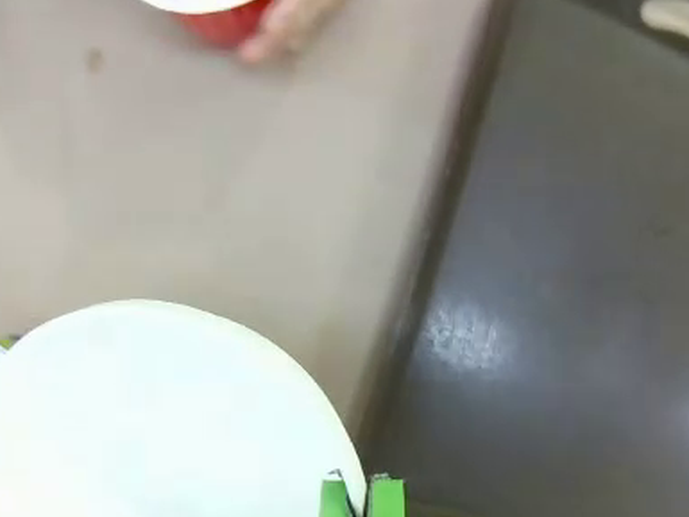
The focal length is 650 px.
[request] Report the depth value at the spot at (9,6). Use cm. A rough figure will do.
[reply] 39 centimeters
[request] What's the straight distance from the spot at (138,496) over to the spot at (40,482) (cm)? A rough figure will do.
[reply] 3 centimeters
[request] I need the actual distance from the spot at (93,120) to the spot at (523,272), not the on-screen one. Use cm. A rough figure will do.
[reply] 29 centimeters
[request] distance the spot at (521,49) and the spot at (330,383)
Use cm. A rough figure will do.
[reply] 24 centimeters
